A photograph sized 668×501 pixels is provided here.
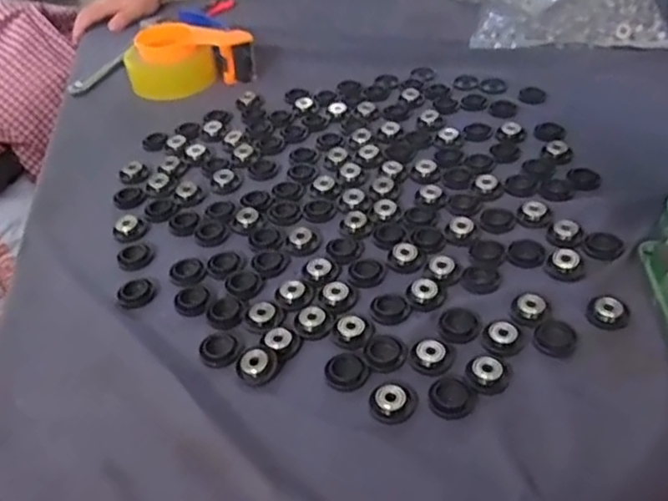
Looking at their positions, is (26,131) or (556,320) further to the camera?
(26,131)

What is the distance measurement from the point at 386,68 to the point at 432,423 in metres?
0.582

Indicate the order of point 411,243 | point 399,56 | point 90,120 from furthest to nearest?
point 399,56, point 90,120, point 411,243

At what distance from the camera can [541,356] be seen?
0.512 m

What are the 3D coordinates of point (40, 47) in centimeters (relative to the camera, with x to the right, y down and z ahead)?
(-47.7, -33.1, 108.1)

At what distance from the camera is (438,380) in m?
0.498

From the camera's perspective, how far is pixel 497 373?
1.625ft

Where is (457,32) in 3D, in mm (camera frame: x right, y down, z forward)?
(173, -303, 927)

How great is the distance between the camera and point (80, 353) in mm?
532

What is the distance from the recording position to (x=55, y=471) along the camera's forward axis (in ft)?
1.505

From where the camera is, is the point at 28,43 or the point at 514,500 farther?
the point at 28,43

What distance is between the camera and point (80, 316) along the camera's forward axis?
0.558 meters

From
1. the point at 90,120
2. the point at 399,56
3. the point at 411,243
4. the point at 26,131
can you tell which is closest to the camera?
the point at 411,243

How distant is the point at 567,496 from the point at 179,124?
0.595m

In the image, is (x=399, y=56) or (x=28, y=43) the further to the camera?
(x=28, y=43)

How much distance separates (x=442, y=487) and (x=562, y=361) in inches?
5.50

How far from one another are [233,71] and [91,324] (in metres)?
0.450

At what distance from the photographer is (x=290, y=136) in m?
0.765

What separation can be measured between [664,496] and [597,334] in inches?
5.10

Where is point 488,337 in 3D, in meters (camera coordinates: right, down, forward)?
(0.123, 0.069, 0.526)

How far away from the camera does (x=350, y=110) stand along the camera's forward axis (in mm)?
803

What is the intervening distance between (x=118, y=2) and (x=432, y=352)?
2.642 feet

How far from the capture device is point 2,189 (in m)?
1.033
